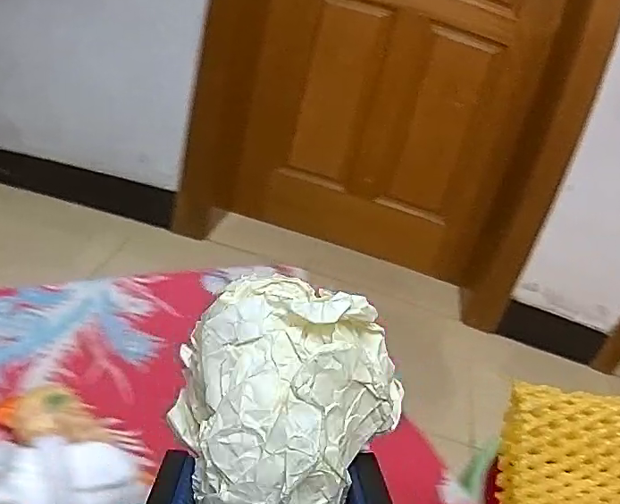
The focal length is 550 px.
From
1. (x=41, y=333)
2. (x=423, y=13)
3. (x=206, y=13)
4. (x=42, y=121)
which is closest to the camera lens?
(x=41, y=333)

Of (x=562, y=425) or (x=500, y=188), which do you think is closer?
(x=562, y=425)

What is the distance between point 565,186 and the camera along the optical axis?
1.315 m

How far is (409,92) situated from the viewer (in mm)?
1506

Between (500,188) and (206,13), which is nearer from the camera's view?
(206,13)

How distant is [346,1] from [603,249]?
971 mm

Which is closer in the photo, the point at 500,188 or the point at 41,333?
the point at 41,333

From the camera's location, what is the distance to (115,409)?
1.042ft

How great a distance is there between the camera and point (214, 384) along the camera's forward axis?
0.347ft

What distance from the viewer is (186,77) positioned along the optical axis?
54.76 inches

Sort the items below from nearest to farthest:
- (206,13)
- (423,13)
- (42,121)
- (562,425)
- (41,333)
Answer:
(562,425), (41,333), (206,13), (423,13), (42,121)

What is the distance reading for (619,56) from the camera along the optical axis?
1133 millimetres

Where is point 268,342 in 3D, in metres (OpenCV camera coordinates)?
(-0.008, 0.018, 0.110)

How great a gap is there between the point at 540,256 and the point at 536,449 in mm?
1348

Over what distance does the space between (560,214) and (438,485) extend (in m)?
1.203

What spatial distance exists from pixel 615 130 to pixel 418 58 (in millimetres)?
564

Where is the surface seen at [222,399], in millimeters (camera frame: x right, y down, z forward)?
(-17, 29, 104)

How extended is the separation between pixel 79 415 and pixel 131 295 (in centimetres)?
15.2

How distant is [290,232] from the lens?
1750 mm

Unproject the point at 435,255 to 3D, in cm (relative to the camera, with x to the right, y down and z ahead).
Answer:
(39.2, 0.5, 169.9)

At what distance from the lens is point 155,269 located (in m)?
1.421

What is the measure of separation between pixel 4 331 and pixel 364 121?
135.1 centimetres

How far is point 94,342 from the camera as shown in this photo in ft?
1.197
